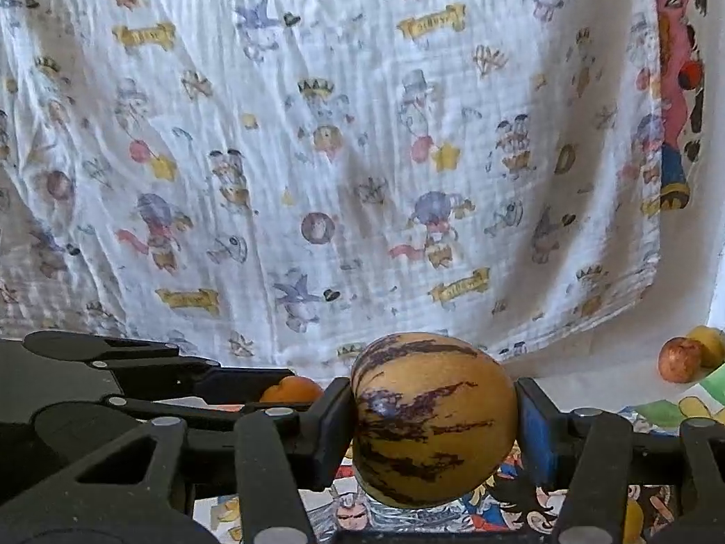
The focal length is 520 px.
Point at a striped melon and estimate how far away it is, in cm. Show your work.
Position in the image: (434, 426)
Endpoints: (357, 423), (517, 415)
Apparent span = √((517 − 357)² + (423 − 415)²) = 160 px
True span ≈ 3.9 cm
Depth = focal length × true span / apparent span = 520 × 3.9 / 160 = 12.7 cm
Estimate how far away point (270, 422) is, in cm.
9.1
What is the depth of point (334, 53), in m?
0.487
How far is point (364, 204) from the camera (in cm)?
53.6
